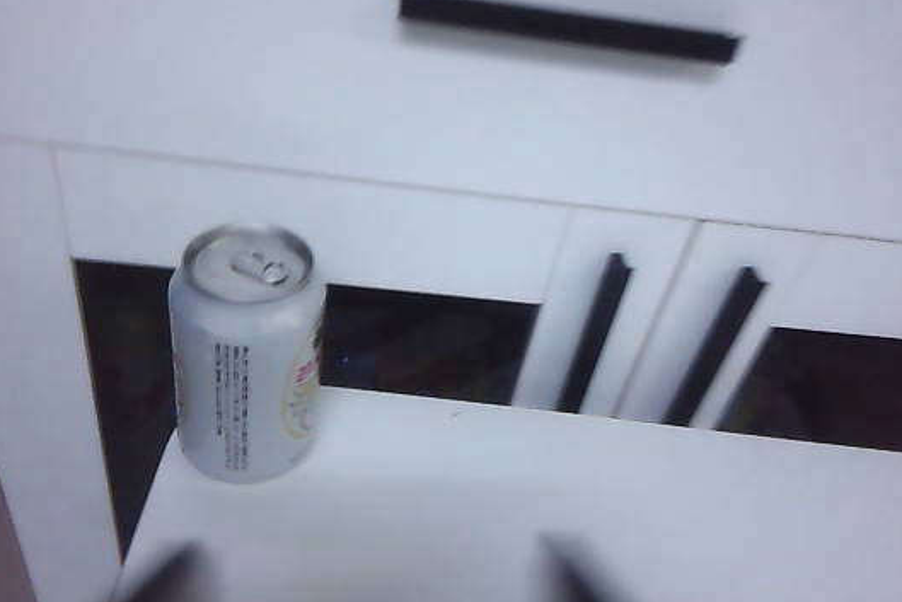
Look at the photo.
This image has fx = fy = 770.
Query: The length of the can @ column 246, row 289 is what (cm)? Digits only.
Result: 12.2
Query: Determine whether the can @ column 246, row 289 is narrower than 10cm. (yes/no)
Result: Yes
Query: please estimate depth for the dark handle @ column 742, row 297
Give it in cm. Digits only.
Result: 42.6
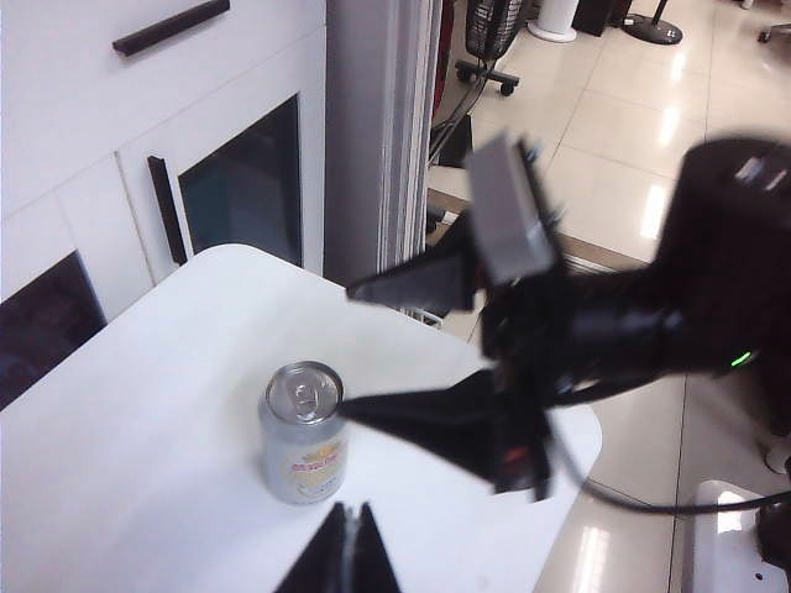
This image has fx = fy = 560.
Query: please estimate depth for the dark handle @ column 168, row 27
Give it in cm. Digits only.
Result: 52.8
